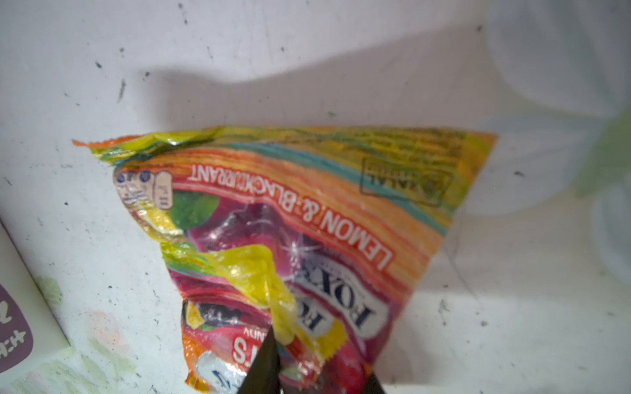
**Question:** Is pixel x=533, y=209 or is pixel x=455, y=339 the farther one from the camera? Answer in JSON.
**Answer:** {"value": "pixel x=455, y=339"}

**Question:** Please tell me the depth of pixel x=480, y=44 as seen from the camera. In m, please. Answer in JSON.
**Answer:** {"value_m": 0.065}

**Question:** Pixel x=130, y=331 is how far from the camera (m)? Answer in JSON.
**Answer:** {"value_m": 0.176}

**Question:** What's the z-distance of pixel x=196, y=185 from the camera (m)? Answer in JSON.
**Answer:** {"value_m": 0.073}

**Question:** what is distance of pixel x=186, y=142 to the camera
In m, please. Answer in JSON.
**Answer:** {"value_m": 0.082}

